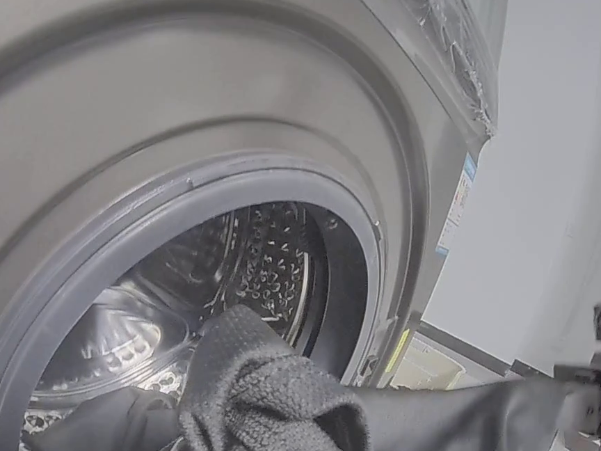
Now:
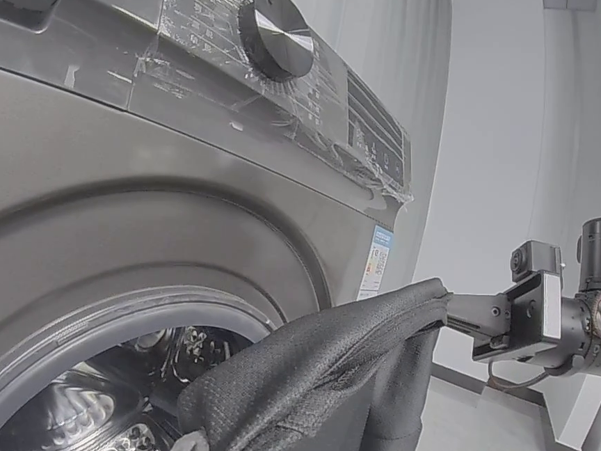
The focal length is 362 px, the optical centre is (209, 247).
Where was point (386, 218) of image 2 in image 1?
[474, 148]
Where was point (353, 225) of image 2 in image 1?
[450, 144]
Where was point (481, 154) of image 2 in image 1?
[529, 131]
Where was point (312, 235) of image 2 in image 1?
[424, 139]
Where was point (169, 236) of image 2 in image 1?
[309, 94]
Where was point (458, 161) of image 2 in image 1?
[505, 137]
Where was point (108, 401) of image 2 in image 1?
[154, 331]
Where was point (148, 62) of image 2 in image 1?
out of view
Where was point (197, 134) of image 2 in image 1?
out of view
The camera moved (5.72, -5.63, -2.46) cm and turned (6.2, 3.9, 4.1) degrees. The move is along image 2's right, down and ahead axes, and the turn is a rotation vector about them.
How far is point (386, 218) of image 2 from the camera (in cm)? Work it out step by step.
Same point in image 1: (474, 148)
Lens distortion: too large to triangulate
Depth ≈ 38.9 cm
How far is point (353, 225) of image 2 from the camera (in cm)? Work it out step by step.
Same point in image 1: (450, 144)
Lens distortion: too large to triangulate
Depth ≈ 33.3 cm
